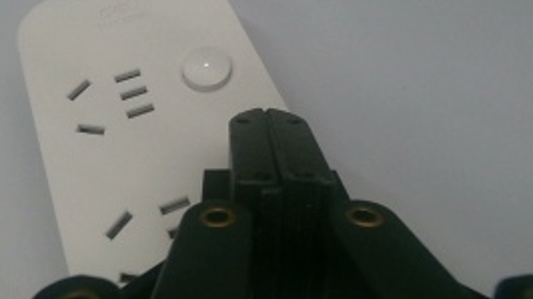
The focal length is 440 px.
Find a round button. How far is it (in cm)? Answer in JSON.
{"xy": [207, 63], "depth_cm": 12.8}
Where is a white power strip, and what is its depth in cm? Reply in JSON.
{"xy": [145, 71], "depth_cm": 12.8}
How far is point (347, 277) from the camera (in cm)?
6.2
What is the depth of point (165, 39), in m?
0.13
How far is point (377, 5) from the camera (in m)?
0.18
